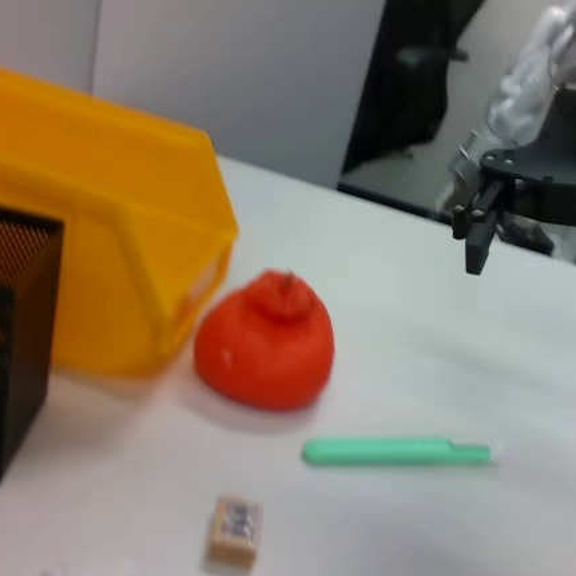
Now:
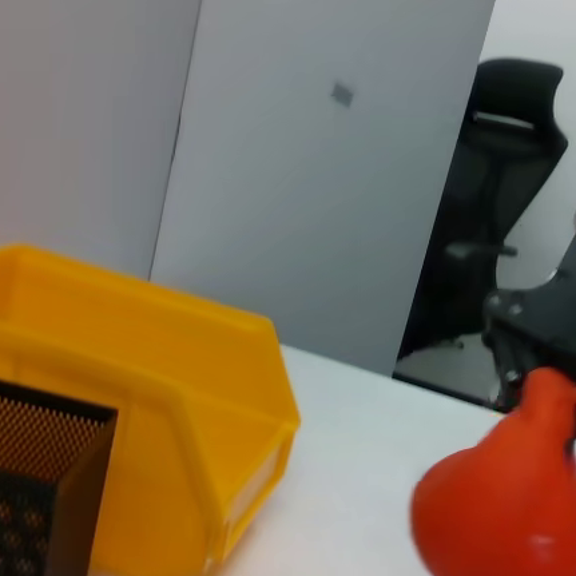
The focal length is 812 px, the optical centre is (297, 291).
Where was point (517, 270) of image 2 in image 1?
[468, 75]
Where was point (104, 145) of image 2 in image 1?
out of view
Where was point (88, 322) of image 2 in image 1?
[32, 137]
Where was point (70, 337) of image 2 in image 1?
[14, 151]
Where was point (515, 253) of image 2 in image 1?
[466, 57]
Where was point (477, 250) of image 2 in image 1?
[429, 56]
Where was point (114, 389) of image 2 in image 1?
[60, 203]
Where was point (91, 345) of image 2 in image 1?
[36, 159]
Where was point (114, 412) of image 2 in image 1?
[61, 224]
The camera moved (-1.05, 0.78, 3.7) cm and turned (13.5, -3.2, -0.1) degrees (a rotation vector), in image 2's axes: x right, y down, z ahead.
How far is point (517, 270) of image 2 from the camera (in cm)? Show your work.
In image 1: (468, 75)
Lens distortion: small
Corrected for the turn = (468, 75) rotated by (-13.5, 3.2, 0.1) degrees = (510, 270)
Parallax in x = 510 − 517 = -7 px, too small to triangulate
Depth ≈ 248.5 cm
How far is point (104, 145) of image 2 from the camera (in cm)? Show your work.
In image 1: out of view, so can't triangulate
Depth ≈ 73.7 cm
